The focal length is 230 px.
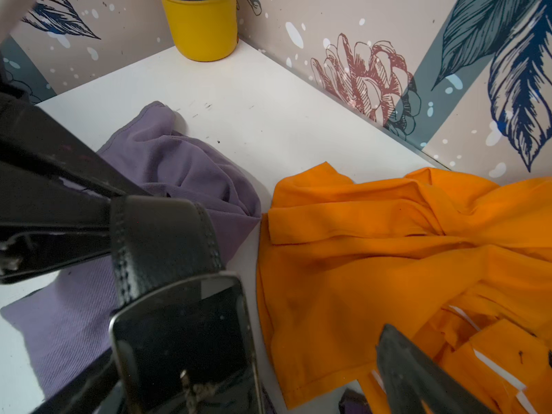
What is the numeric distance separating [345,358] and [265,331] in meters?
0.09

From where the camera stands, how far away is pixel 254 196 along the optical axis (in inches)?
13.37

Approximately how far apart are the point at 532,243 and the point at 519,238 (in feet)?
0.04

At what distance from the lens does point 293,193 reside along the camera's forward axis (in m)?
0.37

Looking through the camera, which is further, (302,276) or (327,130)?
(327,130)

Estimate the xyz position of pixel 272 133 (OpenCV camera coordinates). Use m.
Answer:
(-0.008, -0.133, 0.450)

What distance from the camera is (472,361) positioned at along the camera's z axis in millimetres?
263

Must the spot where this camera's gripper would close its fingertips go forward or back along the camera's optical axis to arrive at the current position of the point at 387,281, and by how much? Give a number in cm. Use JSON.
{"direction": "forward", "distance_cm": 16.8}

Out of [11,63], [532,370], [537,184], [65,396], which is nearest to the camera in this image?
[65,396]

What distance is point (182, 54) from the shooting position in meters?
0.55

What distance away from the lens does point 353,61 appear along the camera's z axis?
0.49 m

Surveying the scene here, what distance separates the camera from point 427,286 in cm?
25.2

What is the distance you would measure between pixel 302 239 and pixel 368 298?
10.2 centimetres

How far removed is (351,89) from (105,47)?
580 mm

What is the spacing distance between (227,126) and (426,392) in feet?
1.48

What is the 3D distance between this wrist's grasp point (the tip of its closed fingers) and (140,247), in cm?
5.8

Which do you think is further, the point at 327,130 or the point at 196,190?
the point at 327,130

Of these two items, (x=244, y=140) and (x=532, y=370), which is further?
(x=244, y=140)

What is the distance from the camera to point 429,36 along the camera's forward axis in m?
0.39

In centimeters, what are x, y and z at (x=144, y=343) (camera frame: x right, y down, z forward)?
(-3.8, 3.6, 6.4)

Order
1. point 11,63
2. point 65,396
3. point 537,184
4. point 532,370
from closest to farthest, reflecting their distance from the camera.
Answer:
1. point 65,396
2. point 532,370
3. point 537,184
4. point 11,63

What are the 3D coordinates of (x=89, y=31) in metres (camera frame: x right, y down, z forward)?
(-0.415, -0.363, 0.486)

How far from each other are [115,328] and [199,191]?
254 mm

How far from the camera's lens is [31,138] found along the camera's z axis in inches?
3.26

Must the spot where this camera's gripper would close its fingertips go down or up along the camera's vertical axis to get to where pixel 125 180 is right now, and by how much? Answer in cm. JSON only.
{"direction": "up", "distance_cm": 6.2}

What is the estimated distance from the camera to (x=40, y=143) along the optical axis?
85 millimetres

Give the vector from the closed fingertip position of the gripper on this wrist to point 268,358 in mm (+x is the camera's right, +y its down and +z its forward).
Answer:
(-4, 112, 171)
